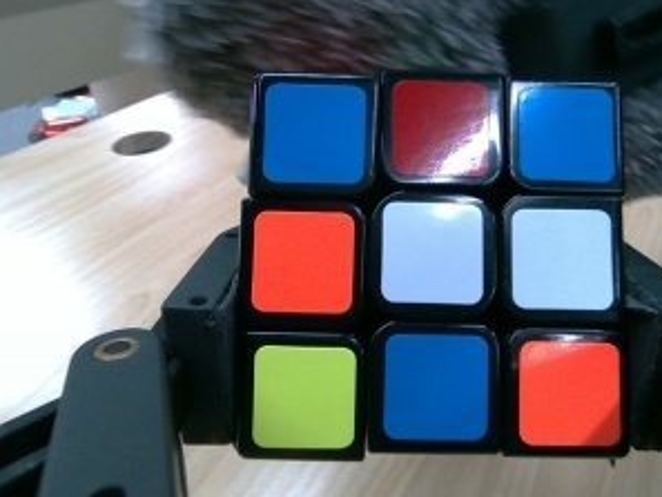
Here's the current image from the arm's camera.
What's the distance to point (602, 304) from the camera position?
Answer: 73 millimeters
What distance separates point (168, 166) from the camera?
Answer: 397 millimeters
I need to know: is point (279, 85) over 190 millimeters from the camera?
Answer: nope
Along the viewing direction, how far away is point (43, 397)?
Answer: 221 millimeters
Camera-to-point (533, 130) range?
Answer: 76 millimeters
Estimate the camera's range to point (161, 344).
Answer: 74 millimeters
